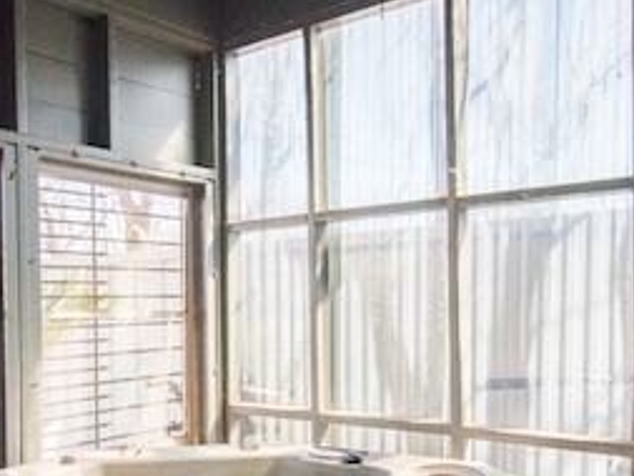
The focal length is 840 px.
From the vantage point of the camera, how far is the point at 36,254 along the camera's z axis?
9.52ft

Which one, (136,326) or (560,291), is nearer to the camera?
(560,291)

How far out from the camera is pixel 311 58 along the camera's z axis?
3.43m

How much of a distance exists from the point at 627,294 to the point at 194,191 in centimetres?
182

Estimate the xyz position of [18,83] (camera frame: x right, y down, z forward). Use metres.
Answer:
(-1.03, -0.52, 2.88)

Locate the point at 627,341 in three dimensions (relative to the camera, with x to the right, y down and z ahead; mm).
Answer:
(951, 329, 2644)

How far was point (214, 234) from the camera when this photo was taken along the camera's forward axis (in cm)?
364

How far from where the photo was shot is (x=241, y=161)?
3.67 metres

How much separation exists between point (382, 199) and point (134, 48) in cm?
117

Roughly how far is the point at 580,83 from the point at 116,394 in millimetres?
2031

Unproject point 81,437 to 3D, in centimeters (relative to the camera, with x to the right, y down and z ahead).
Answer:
(-91, 77, 312)

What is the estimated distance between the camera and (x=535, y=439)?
2770 mm

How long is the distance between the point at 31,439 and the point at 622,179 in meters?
2.12

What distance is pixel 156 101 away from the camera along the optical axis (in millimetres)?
3514

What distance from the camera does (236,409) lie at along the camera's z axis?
3577 mm

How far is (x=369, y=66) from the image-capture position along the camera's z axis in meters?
3.32

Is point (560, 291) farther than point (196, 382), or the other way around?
point (196, 382)

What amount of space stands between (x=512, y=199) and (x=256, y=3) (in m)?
1.42

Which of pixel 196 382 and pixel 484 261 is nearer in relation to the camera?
pixel 484 261

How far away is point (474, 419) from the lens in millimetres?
2928

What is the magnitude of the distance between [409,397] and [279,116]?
1282 mm
